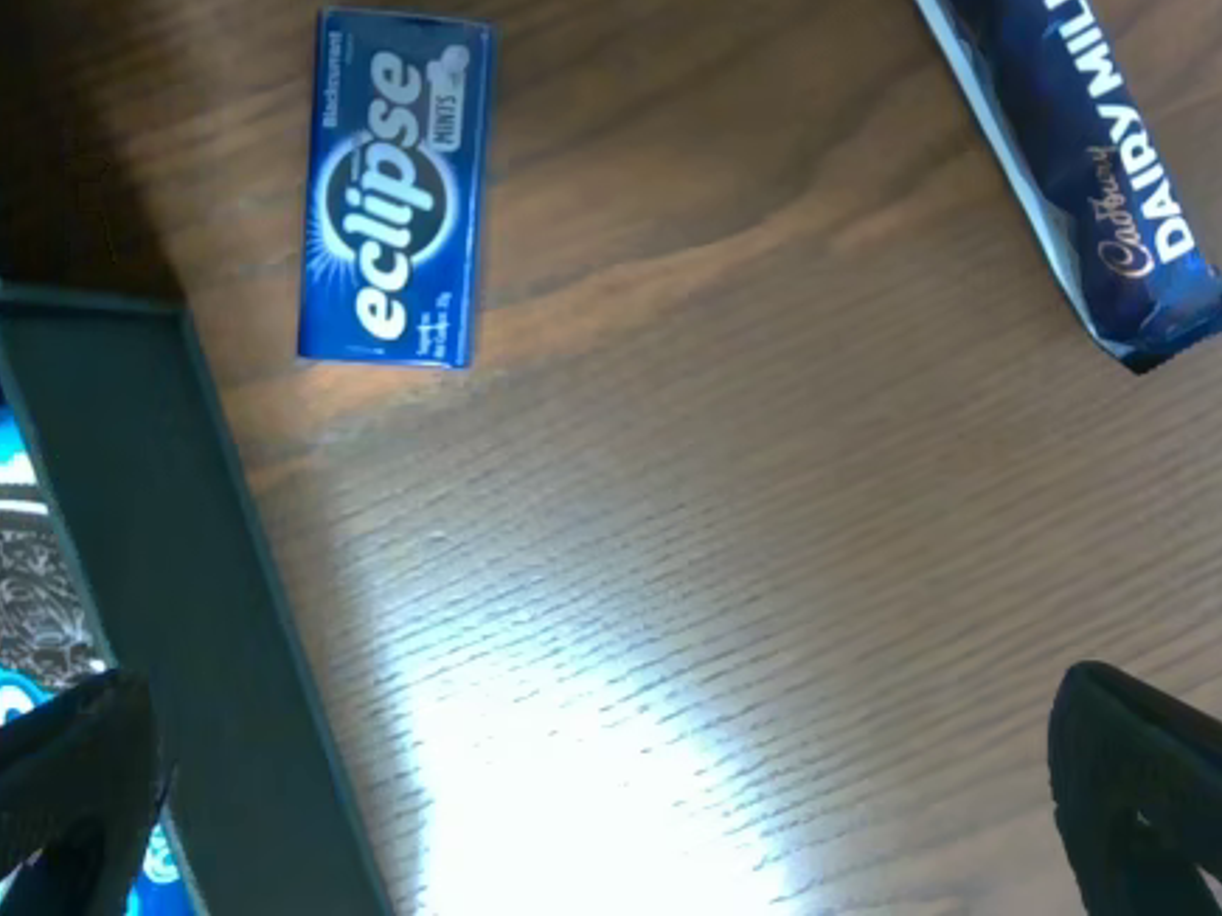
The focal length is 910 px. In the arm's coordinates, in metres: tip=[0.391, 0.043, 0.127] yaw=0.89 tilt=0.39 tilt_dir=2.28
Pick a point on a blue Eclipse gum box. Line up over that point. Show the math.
Blue Eclipse gum box: at (403, 96)
Spot straight below the gripper: (551, 521)
Gap right in the image ≈ -0.034 m
Gap up in the image ≈ 0.099 m
Image right, in the arm's axes = (cos(yaw), sin(yaw)) = (cos(0.89), sin(0.89)) = (0.629, 0.777)
Image up, in the arm's axes = (-sin(yaw), cos(yaw)) = (-0.777, 0.629)
Move = gap right * image right + gap up * image up = -0.034 * (0.629, 0.777) + 0.099 * (-0.777, 0.629) = (-0.098, 0.036) m
Target = tip + move = (0.391, 0.043) + (-0.098, 0.036) = (0.293, 0.079) m
Distance to move = sqrt((-0.098)^2 + 0.036^2) = 0.104 m
Already lined up (within 0.02 m)? 0.104 >= 0.02, so no
